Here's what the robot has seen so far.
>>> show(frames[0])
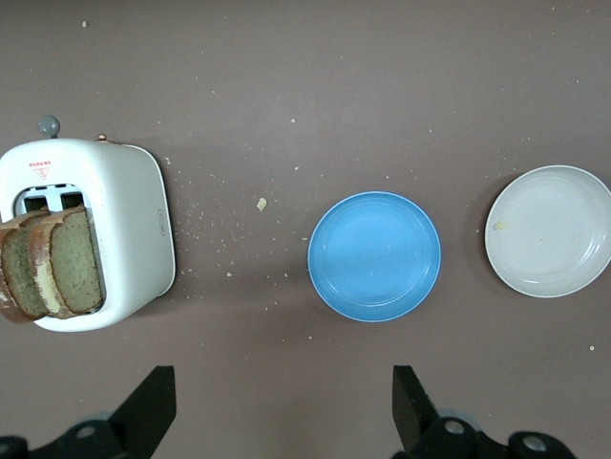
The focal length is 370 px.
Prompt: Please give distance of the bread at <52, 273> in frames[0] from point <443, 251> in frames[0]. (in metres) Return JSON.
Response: {"answer_m": 0.509}

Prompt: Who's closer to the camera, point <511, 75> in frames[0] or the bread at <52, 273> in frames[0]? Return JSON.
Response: {"answer": "bread at <52, 273> in frames[0]"}

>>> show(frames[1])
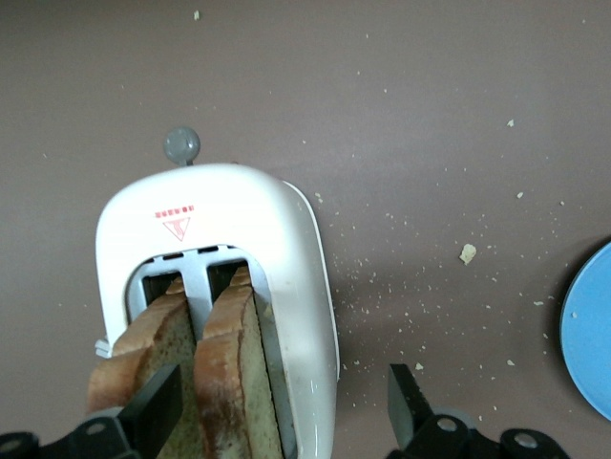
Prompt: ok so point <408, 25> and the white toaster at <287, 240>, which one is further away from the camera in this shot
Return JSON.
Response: {"answer": "point <408, 25>"}

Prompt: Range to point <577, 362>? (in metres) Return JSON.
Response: {"answer_m": 0.354}

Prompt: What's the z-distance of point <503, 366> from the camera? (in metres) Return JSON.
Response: {"answer_m": 0.367}

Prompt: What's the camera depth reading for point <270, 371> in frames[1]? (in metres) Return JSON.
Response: {"answer_m": 0.220}

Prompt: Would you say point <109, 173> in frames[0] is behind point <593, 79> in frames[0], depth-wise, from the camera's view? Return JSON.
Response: {"answer": false}

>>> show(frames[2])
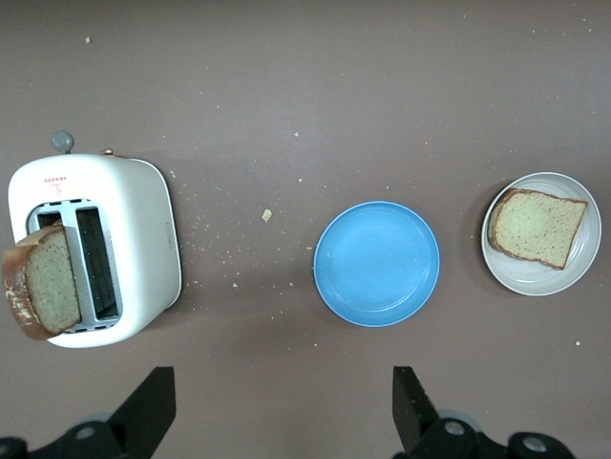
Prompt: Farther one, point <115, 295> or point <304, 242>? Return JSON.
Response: {"answer": "point <304, 242>"}

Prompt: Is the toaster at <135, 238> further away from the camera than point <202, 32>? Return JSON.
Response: {"answer": false}

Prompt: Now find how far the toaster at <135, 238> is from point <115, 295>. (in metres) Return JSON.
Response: {"answer_m": 0.068}

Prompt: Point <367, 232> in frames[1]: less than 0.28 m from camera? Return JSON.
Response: {"answer": false}

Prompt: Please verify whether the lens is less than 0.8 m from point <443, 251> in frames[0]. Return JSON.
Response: {"answer": true}

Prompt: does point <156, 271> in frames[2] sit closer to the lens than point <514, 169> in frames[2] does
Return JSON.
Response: {"answer": true}

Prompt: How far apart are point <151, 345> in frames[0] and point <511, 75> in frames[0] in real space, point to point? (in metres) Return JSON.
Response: {"answer_m": 0.698}

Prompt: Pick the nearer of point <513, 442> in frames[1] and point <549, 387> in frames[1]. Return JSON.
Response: {"answer": "point <513, 442> in frames[1]"}

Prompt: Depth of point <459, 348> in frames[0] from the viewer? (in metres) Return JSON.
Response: {"answer_m": 0.599}

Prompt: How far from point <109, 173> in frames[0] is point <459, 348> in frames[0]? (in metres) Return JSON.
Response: {"answer_m": 0.567}

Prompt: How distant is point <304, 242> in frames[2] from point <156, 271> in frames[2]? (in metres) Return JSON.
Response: {"answer_m": 0.225}

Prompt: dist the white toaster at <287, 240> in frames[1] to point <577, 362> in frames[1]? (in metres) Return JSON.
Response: {"answer_m": 0.325}

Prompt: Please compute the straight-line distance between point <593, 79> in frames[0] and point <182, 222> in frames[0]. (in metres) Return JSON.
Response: {"answer_m": 0.649}

